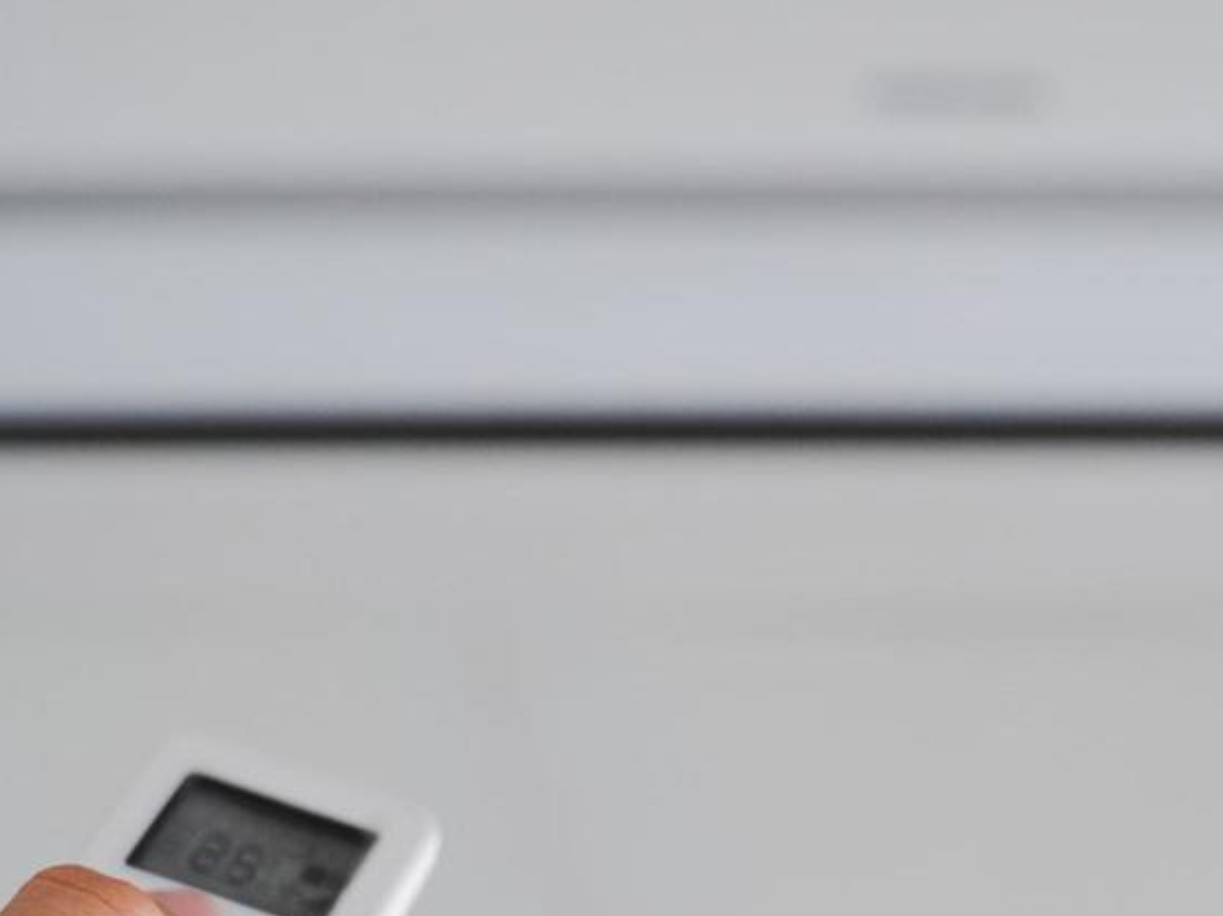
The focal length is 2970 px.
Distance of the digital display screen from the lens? 0.483 meters
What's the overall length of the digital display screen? 0.035 meters
